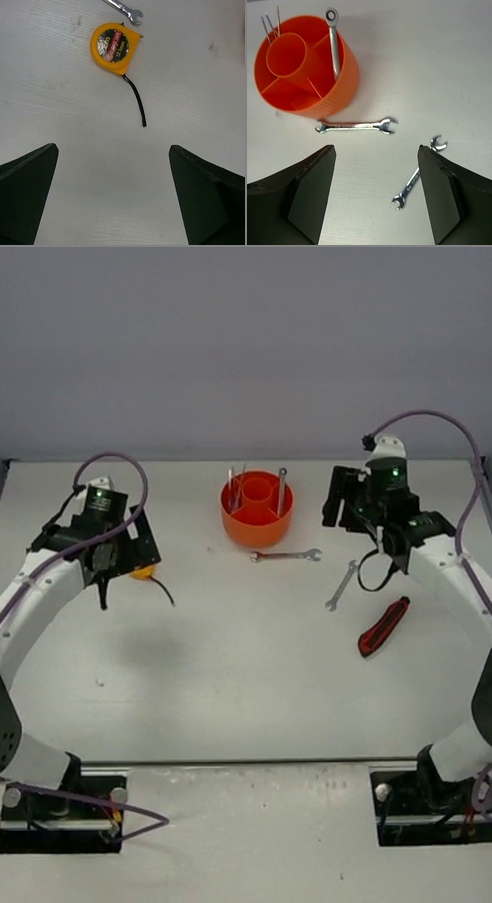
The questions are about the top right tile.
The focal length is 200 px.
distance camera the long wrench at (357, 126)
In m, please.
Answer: Estimated at 0.354 metres.
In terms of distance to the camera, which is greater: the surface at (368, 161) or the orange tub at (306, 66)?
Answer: The surface at (368, 161), I'd say.
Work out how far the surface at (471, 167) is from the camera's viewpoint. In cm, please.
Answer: I'd say 30.1 centimetres.
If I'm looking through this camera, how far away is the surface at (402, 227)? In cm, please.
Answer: I'd estimate 31.4 centimetres.
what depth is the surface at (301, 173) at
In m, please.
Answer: Looks like 0.092 metres.
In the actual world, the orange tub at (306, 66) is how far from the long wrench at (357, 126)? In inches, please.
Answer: They're about 5.2 inches apart.
